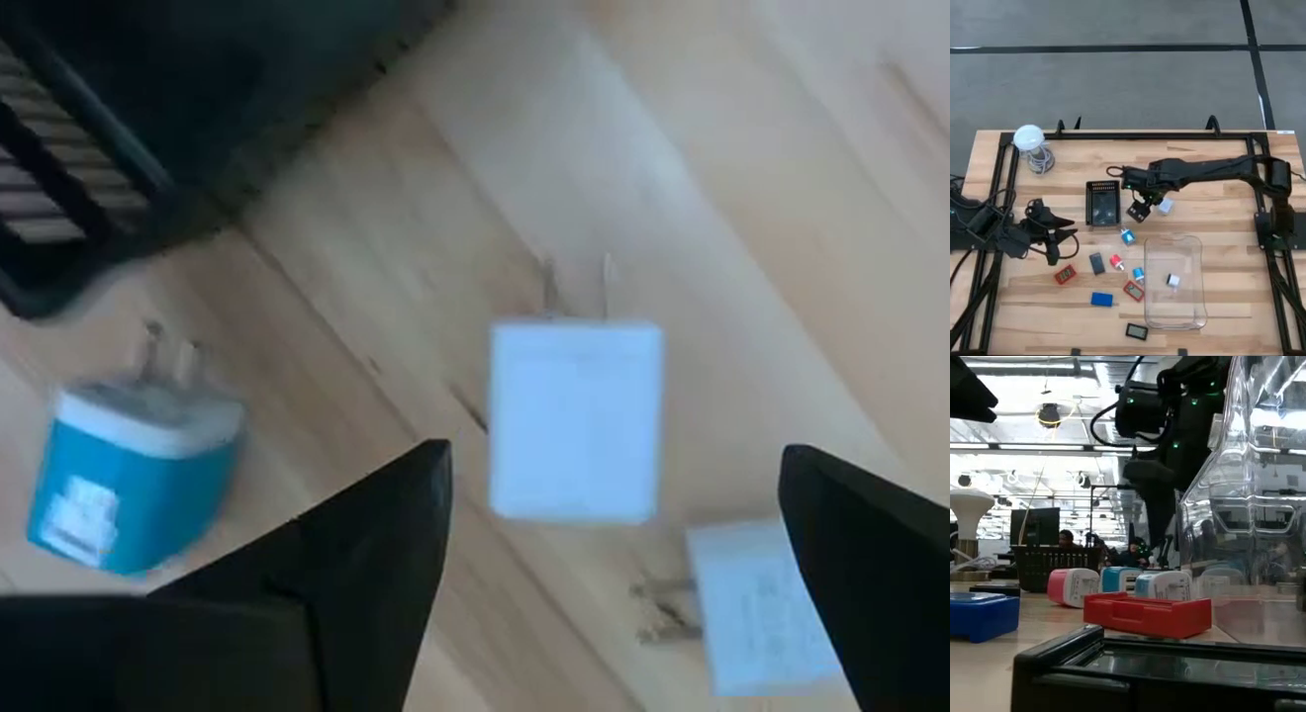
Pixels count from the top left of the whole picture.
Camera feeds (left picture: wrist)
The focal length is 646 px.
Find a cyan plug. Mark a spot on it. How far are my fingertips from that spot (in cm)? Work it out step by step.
Where the fingertips would meet: pixel (621, 468), depth ≈ 10.9 cm
Cyan plug: pixel (123, 476), depth ≈ 14.0 cm
Ahead = object depth - fingertip depth = 14.0 - 10.9 = 3.1 cm
Right of the fingertips ≈ -10.6 cm
Down from the fingertips ≈ 0.7 cm
Distance = √(ahead² + right² + down²) = √(3.1² + (-10.6)² + 0.7²) = 11.1 cm
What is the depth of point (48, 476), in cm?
14.1
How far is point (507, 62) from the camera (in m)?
0.156
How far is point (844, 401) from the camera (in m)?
0.162
